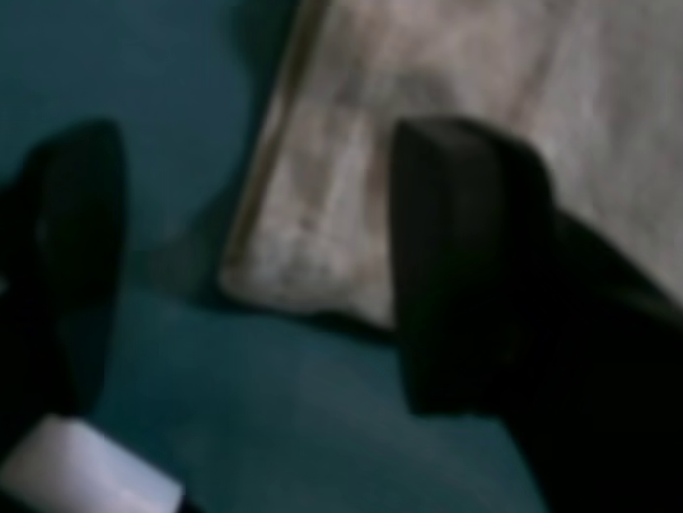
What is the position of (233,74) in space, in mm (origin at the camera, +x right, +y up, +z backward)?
(-23, 39, -144)

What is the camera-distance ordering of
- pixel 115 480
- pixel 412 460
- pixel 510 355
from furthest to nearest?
pixel 412 460 > pixel 115 480 > pixel 510 355

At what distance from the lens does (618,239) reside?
0.518ft

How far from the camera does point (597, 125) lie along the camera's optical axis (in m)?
0.159

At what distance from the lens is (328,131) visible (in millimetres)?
146

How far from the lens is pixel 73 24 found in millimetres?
138

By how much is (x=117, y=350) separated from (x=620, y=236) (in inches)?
4.35

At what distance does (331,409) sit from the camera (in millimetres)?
144

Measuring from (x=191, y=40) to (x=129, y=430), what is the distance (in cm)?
8.1

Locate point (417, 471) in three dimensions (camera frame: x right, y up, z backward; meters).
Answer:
(0.015, -0.044, -0.147)

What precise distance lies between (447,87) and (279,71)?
3.7 centimetres

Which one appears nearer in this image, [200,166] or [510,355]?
[510,355]

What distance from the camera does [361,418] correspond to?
0.145 m

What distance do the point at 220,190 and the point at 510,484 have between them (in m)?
0.086

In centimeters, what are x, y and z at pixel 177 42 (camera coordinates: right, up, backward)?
(-3.5, 4.5, -14.2)

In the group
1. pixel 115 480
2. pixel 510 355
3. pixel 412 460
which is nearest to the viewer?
pixel 510 355

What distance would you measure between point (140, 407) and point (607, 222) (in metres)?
0.107

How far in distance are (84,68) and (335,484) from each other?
0.100 m

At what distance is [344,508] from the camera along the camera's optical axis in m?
0.143

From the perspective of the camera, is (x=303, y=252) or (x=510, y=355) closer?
(x=510, y=355)

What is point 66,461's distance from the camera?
0.119 m

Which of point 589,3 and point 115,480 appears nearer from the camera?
point 115,480

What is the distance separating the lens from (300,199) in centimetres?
14.3
